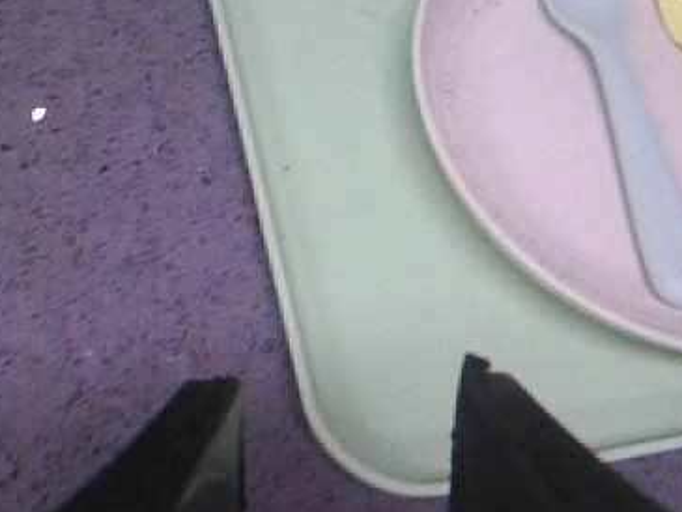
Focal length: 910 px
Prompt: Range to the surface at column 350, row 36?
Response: 33.8 centimetres

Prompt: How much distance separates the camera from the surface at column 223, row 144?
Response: 31.0 centimetres

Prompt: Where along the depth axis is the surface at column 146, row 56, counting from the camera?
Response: 32.0 centimetres

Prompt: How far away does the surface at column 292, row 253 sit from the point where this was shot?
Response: 29.4 centimetres

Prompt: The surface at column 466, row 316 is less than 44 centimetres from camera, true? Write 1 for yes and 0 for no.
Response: 1

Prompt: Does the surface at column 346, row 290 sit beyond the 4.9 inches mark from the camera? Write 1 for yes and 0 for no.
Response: 1

